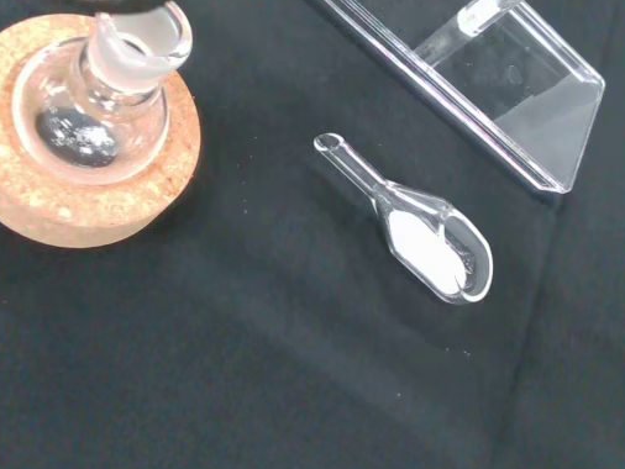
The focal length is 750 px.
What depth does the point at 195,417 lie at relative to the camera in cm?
28.5

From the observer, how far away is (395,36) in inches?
15.04

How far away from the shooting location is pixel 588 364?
0.395 m

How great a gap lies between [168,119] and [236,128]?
6.2 centimetres

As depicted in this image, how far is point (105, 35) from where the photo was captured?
21.2 centimetres

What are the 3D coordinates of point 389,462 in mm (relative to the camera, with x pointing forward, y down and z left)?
(320, 97, -33)

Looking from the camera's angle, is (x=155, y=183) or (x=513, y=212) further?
(x=513, y=212)

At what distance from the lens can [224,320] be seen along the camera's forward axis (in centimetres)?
30.1

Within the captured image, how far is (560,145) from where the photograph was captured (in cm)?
42.8

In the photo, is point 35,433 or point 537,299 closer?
point 35,433

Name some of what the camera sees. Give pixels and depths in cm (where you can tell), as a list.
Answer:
- flask [98, 114]: 24.7 cm
- light brown cork ring [73, 193]

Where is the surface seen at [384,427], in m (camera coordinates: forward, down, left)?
(0.324, 0.083, -0.031)

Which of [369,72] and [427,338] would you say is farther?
[369,72]

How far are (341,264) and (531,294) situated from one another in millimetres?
116

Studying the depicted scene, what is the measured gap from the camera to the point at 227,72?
33.3 centimetres

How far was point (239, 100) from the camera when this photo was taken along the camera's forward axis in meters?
0.332

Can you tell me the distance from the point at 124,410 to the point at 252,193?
0.337 ft

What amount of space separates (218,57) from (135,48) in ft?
0.364
